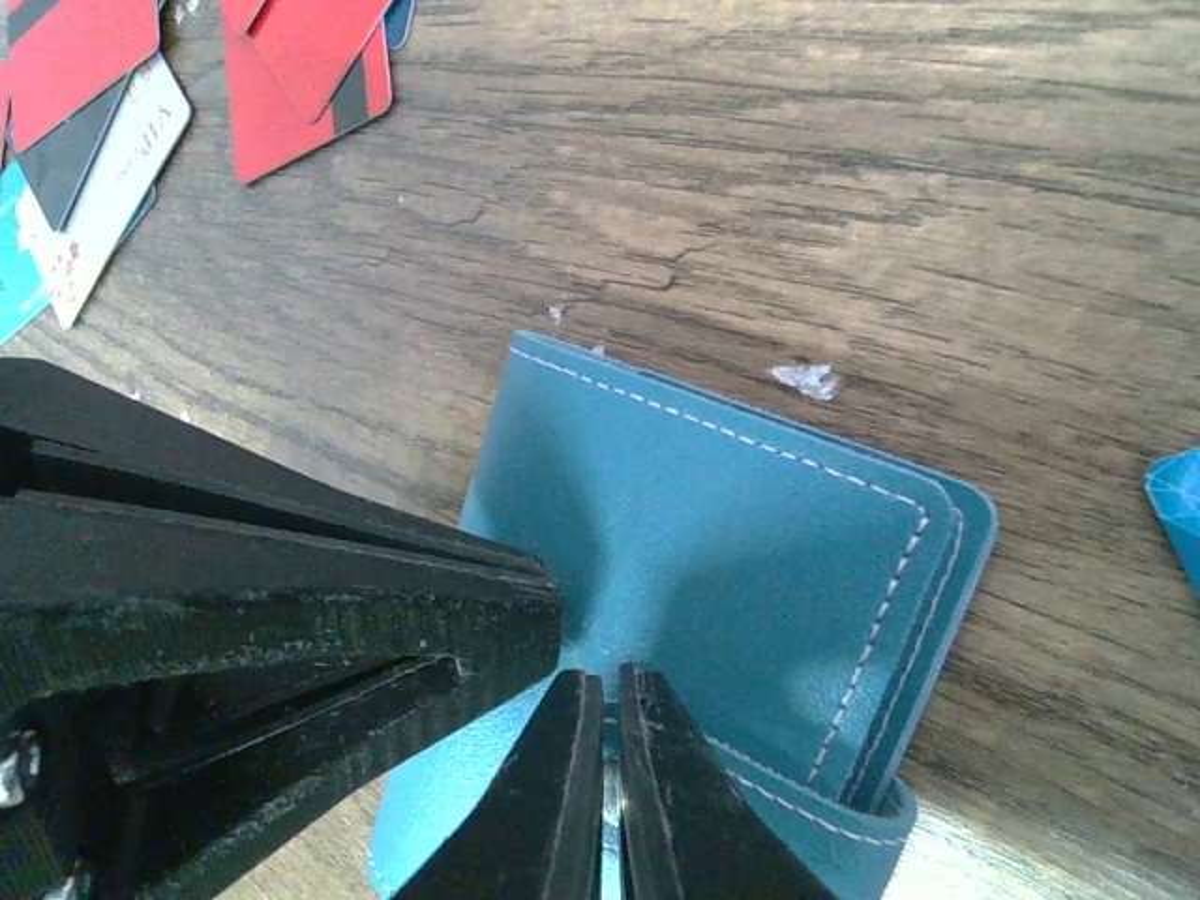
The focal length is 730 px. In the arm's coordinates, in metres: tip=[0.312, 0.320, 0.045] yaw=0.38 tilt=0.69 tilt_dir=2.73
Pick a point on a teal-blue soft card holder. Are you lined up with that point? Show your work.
Teal-blue soft card holder: at (752, 554)
Going straight down, the gripper lands at: (700, 663)
Error right in the picture ≈ 0.016 m
Error up in the picture ≈ 0.021 m
Picture right, in the arm's axes = (cos(yaw), sin(yaw)) = (cos(0.38), sin(0.38)) = (0.929, 0.371)
Picture up, in the arm's axes = (-sin(yaw), cos(yaw)) = (-0.371, 0.929)
Move = error right · picture right + error up · picture up = 0.016 · (0.929, 0.371) + 0.021 · (-0.371, 0.929) = (0.007, 0.025) m
New position = tip + move = (0.312, 0.320) + (0.007, 0.025) = (0.319, 0.345) m
Length of the move = √(0.007² + 0.025²) = 0.026 m
Lined up (within 0.02 m)? 0.026 ≥ 0.02, so no
